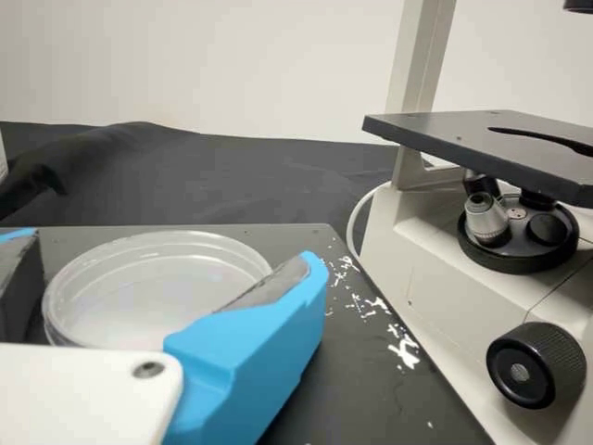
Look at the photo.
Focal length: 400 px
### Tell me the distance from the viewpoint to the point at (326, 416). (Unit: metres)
0.131

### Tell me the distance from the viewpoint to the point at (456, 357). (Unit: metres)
0.293

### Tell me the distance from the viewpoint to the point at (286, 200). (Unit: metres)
0.605

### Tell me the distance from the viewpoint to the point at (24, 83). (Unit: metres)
0.899

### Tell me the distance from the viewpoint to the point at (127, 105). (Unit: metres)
0.931

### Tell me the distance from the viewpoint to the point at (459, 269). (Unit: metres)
0.286

